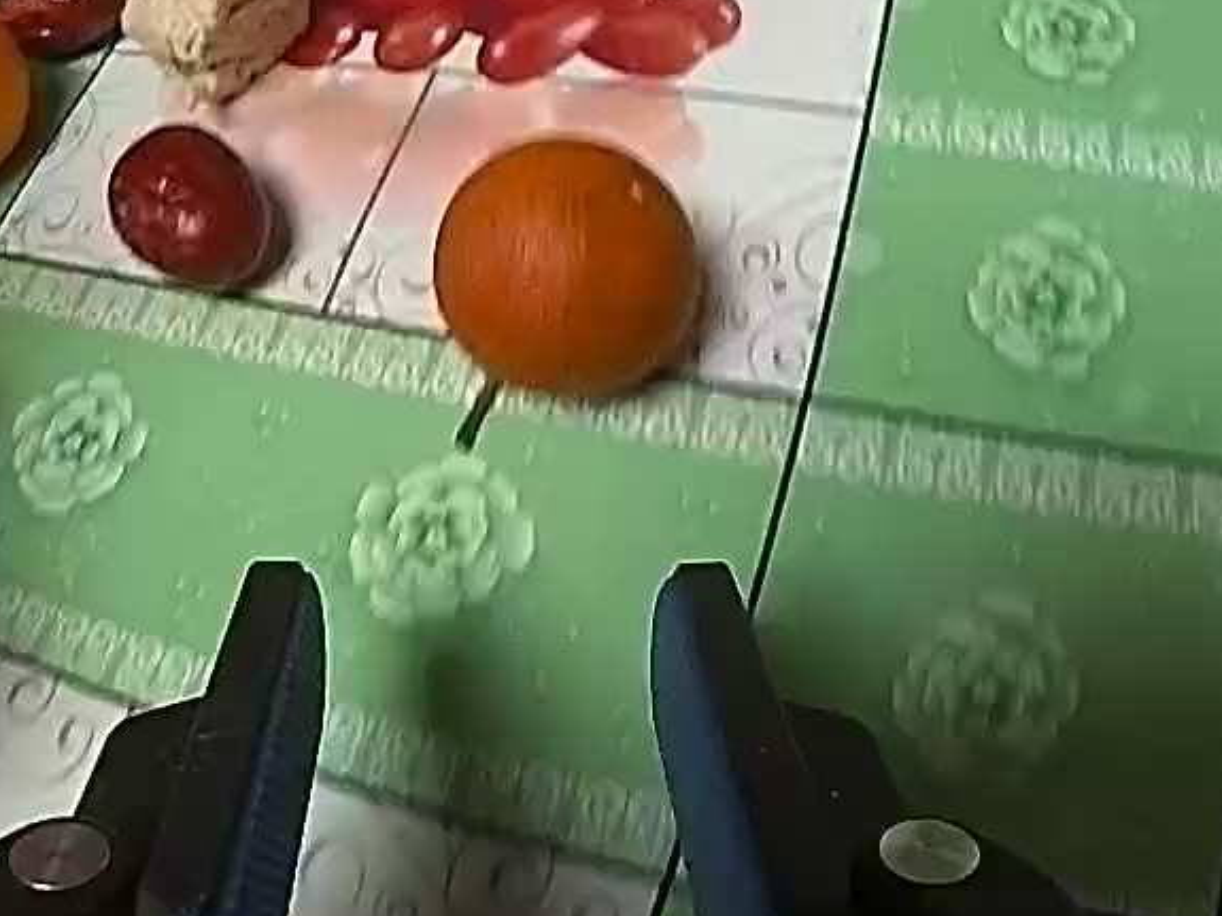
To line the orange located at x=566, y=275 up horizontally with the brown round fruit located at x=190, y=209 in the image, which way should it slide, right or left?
Left.
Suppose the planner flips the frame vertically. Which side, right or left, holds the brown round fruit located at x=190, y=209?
Left.
